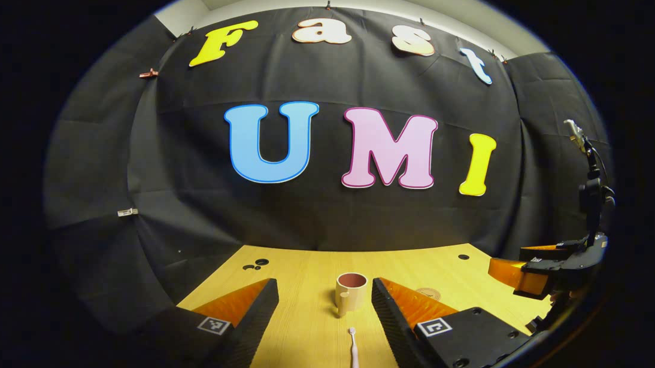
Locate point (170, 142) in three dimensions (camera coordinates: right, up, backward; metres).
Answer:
(-0.641, 0.211, -0.577)

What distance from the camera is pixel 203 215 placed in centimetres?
66.0

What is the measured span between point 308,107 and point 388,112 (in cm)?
27.6

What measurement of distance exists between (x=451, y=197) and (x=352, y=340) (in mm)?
699

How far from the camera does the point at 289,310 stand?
1.260ft

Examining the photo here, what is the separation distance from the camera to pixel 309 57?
56.8 centimetres

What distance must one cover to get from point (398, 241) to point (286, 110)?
2.360ft

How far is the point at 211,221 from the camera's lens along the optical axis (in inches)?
26.57

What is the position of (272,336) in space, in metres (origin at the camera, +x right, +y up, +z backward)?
(-0.121, -0.373, -0.276)

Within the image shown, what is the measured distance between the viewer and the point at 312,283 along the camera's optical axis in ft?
1.70

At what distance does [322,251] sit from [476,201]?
29.74 inches

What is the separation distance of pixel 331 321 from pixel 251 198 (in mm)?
535

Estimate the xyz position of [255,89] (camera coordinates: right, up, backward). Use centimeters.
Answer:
(-25.6, 39.0, -57.8)

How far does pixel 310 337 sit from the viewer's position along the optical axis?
288 mm

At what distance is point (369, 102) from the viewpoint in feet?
1.98

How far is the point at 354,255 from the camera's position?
73.2cm

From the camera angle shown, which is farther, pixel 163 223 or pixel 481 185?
pixel 481 185

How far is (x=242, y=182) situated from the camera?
65.1cm

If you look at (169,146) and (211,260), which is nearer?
(169,146)

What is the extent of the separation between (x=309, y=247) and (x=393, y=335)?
0.73 metres
